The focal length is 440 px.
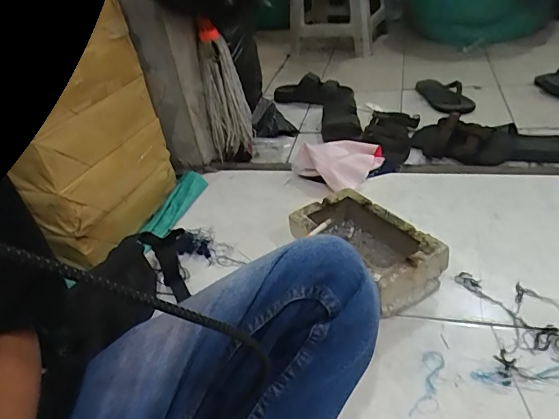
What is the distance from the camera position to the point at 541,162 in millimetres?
1080

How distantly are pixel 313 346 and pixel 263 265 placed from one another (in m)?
0.085

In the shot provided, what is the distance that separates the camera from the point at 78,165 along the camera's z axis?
0.695 metres

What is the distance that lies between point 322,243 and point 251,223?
451mm

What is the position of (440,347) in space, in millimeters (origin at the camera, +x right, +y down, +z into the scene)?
(207, 178, 570)

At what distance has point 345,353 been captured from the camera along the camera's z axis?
36.2 centimetres

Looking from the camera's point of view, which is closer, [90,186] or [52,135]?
[52,135]

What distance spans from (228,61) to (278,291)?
2.352ft

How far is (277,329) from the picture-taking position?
0.359m

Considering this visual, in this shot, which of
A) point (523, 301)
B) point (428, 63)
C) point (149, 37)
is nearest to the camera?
point (523, 301)

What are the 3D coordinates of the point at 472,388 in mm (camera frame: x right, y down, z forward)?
(229, 212, 525)

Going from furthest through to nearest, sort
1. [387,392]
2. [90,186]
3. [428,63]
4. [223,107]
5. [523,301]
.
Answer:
[428,63]
[223,107]
[90,186]
[523,301]
[387,392]

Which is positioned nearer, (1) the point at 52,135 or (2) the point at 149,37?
(1) the point at 52,135

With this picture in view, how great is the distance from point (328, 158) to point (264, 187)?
0.487 feet

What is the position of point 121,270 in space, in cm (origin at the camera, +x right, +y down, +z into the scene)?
(-25.6, 9.8, 71.6)

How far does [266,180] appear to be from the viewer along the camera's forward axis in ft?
3.145

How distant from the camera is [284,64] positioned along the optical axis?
1.794m

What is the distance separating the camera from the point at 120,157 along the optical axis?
784 mm

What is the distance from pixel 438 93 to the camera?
1.510 m

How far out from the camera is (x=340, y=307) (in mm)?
357

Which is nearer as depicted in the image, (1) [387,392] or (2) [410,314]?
(1) [387,392]

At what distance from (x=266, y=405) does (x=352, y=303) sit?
10.3 centimetres

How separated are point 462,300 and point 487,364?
0.354 feet
